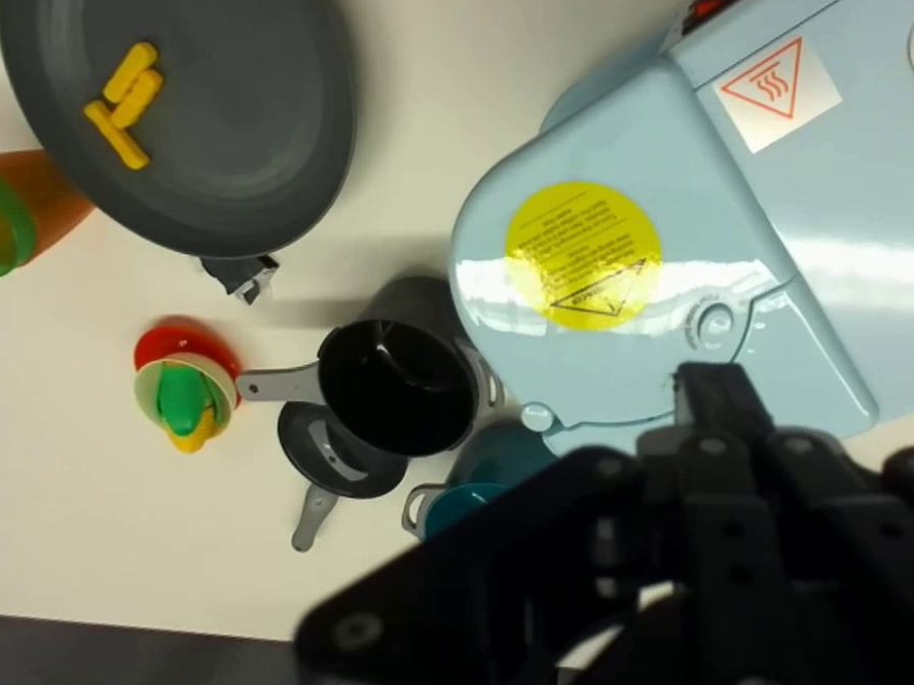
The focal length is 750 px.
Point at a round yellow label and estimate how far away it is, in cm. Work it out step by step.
Position in the image: (581, 236)
Edge pixels: (507, 256), (660, 256)
Span in pixels = 660 - 507 = 153 px
Real span ≈ 6.3 cm
Distance from the camera = focal length · real span / span in pixels = 750 · 6.3 / 153 = 30.9 cm
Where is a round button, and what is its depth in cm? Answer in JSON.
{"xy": [718, 316], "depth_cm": 30.4}
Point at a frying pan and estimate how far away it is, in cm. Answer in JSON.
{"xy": [243, 133], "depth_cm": 53.1}
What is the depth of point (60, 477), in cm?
75.3
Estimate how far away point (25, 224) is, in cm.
50.8
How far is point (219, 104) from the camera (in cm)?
52.5
